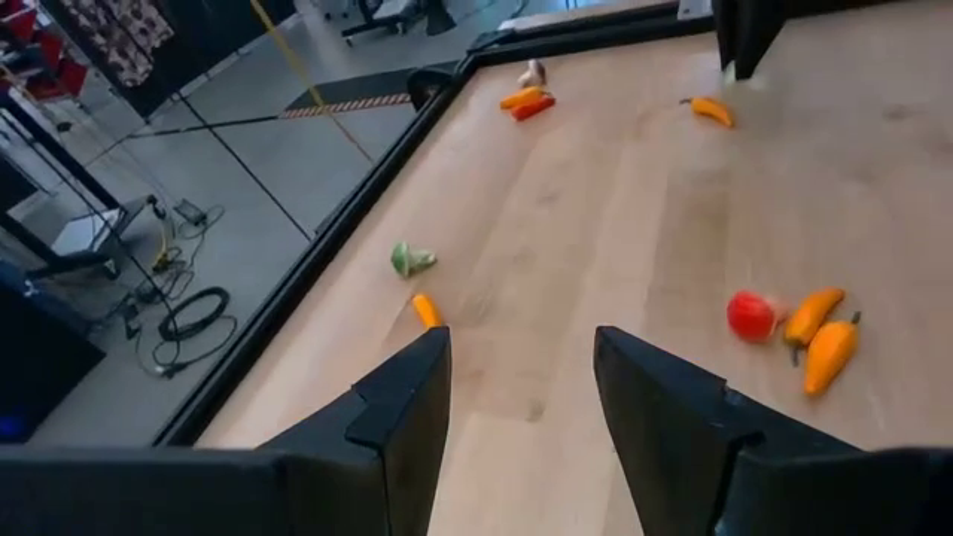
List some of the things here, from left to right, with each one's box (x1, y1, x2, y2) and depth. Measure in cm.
- orange pepper: [412, 293, 442, 329]; 37.0 cm
- orange pepper: [500, 86, 546, 110]; 57.8 cm
- red pepper: [511, 94, 555, 122]; 56.3 cm
- mushroom: [518, 60, 546, 88]; 60.5 cm
- red tomato: [727, 290, 779, 342]; 27.1 cm
- orange pepper: [804, 313, 861, 396]; 25.5 cm

